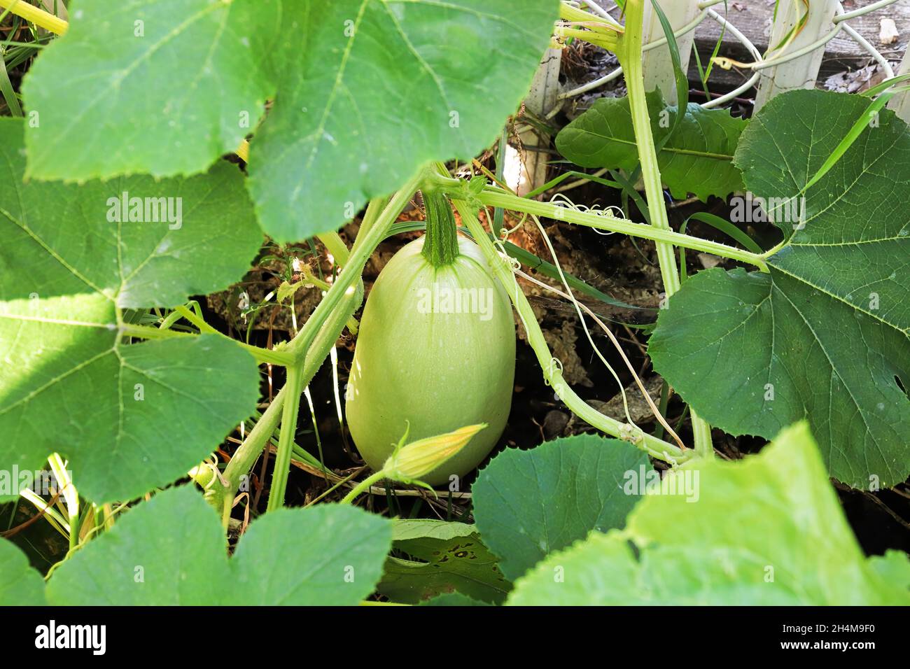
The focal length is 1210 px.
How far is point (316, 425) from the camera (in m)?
1.242
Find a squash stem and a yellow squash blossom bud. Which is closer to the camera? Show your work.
Squash stem: pixel (552, 362), depth ≈ 101.0 cm
Yellow squash blossom bud: pixel (427, 454), depth ≈ 87.7 cm
Comparison: 87.7 < 101.0
Closer: yellow squash blossom bud
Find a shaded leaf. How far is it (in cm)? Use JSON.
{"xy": [203, 568], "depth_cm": 76.3}
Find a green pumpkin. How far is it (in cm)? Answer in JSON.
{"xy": [431, 359], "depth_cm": 108.7}
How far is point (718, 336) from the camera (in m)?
0.974
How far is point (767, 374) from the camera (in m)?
0.974
